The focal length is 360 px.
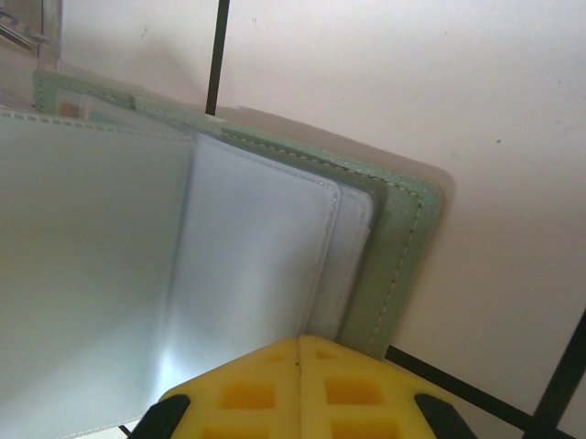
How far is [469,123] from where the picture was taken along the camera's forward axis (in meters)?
0.069

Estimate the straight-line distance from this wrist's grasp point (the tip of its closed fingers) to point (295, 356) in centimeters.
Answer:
1.6

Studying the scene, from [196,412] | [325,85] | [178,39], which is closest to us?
[196,412]

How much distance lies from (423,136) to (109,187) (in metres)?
0.074

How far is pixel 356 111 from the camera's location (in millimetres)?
81

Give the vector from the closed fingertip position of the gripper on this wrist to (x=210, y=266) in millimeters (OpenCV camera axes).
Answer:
(-25, -22, 7)

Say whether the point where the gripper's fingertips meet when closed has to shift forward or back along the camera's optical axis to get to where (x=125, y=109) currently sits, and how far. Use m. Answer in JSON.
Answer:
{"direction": "forward", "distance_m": 0.023}

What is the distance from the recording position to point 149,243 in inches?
3.96

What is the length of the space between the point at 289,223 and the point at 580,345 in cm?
6.1

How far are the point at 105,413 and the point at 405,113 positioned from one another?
0.120 meters

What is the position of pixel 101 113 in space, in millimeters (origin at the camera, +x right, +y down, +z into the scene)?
(-64, -36, 119)

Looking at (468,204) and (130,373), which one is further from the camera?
(130,373)

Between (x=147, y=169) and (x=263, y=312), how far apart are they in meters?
0.047

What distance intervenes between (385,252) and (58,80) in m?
0.143

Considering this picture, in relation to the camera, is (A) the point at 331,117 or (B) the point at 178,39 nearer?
(A) the point at 331,117

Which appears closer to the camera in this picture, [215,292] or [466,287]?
[466,287]

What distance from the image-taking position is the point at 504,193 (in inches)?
2.68

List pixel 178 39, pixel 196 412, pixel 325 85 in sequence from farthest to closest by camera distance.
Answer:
1. pixel 178 39
2. pixel 325 85
3. pixel 196 412

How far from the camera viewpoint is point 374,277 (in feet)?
0.271

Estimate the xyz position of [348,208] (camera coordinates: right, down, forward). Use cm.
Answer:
(1.2, -0.3, 7.9)

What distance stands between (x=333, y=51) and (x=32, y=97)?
141 mm

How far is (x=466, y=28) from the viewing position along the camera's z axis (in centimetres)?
6.7

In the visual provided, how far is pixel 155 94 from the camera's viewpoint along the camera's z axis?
11.7 centimetres

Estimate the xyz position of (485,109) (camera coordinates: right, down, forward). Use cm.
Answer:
(3.6, -2.2, 6.8)

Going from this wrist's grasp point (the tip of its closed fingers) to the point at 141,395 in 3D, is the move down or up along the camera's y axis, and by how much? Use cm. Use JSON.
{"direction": "down", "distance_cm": 2.2}

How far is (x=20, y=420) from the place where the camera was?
0.094 meters

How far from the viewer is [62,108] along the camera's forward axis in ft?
0.451
